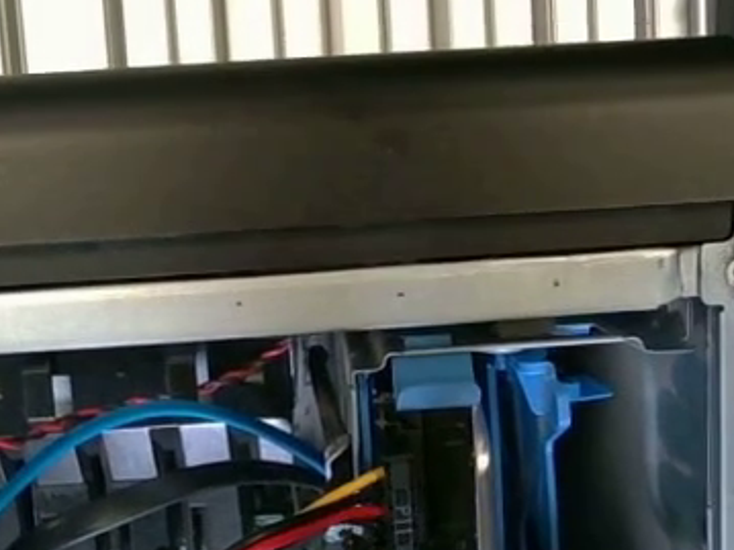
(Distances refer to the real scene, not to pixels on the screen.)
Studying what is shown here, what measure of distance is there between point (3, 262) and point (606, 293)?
0.347ft

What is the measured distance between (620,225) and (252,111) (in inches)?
2.67

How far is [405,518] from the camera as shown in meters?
0.159

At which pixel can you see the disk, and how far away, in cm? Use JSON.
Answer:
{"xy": [444, 510], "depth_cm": 16.5}

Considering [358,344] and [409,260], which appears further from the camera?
[358,344]

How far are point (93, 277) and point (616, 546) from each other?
0.470ft

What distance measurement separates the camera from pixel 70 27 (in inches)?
11.66

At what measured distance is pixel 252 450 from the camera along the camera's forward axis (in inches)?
8.52

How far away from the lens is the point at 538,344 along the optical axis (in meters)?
0.159

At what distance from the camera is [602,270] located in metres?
0.144

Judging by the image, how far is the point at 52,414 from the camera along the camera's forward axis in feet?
0.645

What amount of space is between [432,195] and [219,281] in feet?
0.131

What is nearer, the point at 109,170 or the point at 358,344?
the point at 109,170

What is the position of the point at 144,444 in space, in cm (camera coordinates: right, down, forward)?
(-5.9, 4.5, 21.2)

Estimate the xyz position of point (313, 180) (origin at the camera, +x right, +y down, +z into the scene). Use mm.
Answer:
(-9, -16, 138)

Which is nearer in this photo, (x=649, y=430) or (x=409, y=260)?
(x=409, y=260)

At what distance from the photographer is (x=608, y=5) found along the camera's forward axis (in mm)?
309

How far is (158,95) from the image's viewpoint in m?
0.139
